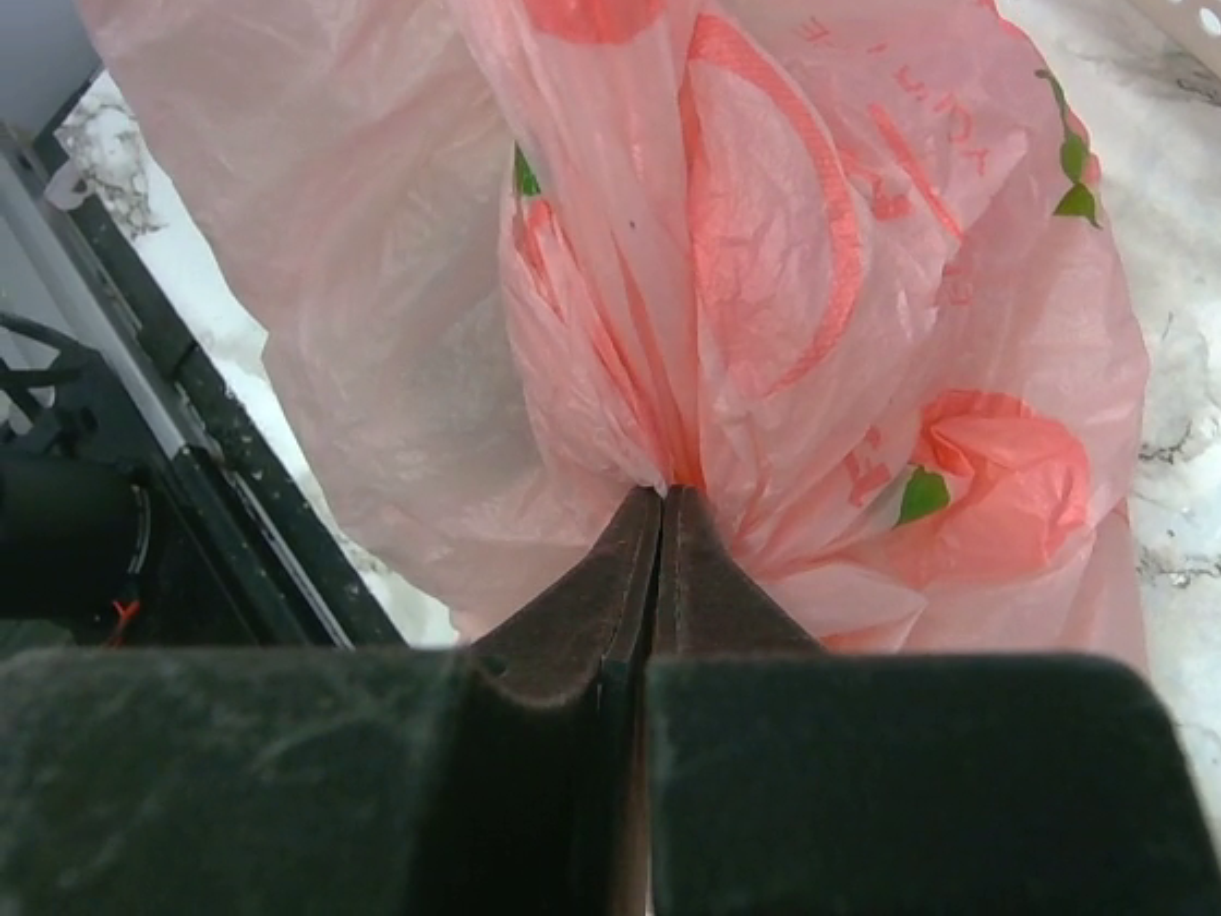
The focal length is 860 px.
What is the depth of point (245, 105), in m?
0.16
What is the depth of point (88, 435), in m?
0.37
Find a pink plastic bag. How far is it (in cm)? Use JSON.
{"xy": [589, 175], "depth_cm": 12.7}
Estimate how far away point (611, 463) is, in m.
0.14
